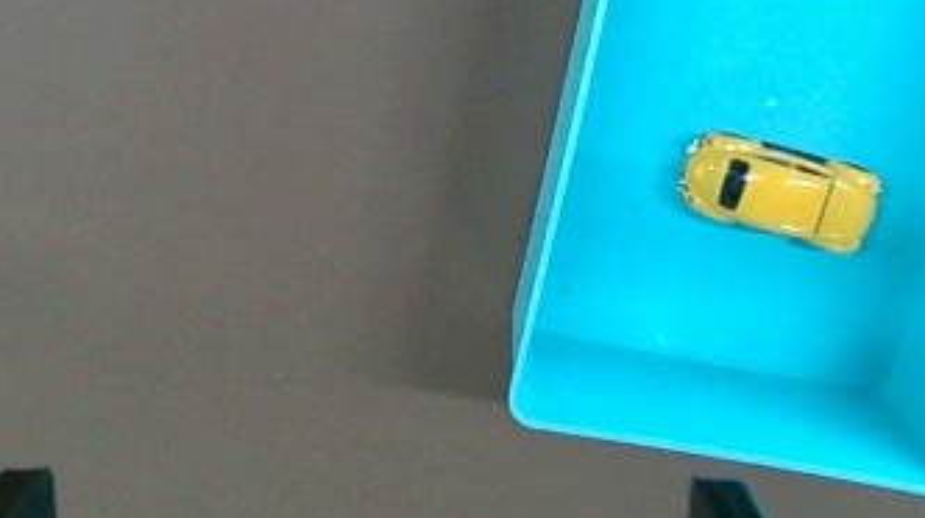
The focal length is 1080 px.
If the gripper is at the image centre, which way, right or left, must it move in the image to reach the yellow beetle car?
Right.
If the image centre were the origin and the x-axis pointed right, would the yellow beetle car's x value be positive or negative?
Positive.
